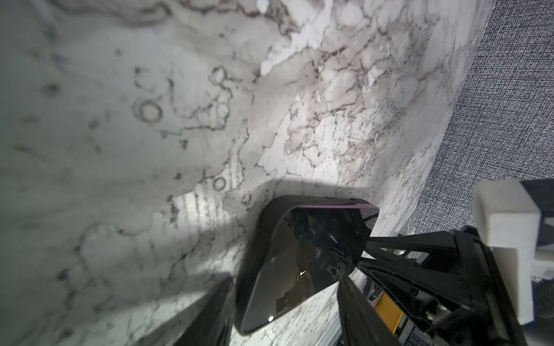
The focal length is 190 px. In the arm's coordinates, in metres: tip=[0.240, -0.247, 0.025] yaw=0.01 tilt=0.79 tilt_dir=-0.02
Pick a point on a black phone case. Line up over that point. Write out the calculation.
Black phone case: pixel (257, 245)
Going straight down, the gripper lands at: (270, 277)
Offset right in the picture ≈ -0.002 m
Offset up in the picture ≈ 0.017 m
Picture right, in the arm's axes = (cos(yaw), sin(yaw)) = (cos(0.01), sin(0.01)) = (1.000, 0.010)
Picture up, in the arm's axes = (-sin(yaw), cos(yaw)) = (-0.010, 1.000)
Move = offset right * picture right + offset up * picture up = -0.002 * (1.000, 0.010) + 0.017 * (-0.010, 1.000) = (-0.002, 0.017) m
Goal = tip + move = (0.240, -0.247) + (-0.002, 0.017) = (0.238, -0.230) m
Distance to move = sqrt((-0.002)^2 + 0.017^2) = 0.017 m
Already lined up (within 0.02 m)? 0.017 < 0.02, so yes
